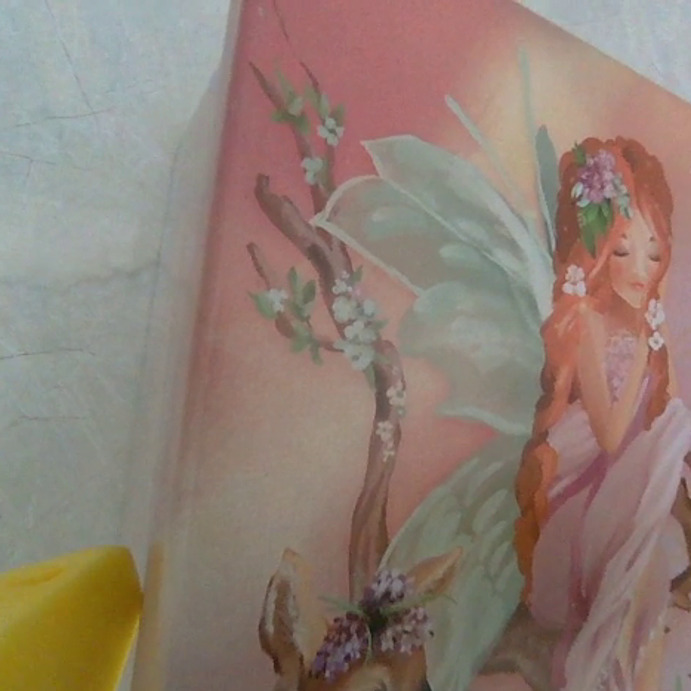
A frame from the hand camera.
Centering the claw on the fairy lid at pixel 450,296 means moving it 0.3 centimeters right and 4.2 centimeters up.
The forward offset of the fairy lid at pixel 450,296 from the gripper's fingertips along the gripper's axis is 1.6 centimeters.
